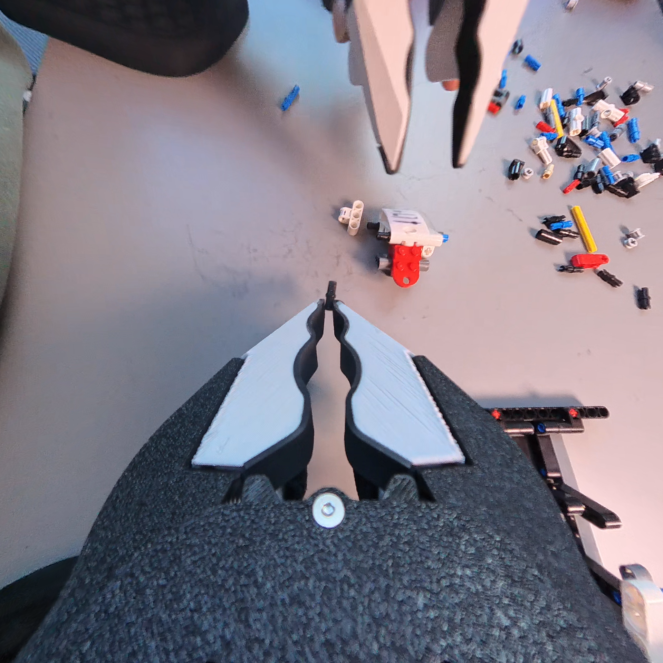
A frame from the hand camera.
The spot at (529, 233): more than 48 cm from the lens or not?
nope
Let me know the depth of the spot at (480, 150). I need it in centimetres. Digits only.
22.7
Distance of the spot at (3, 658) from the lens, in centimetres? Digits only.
10.8
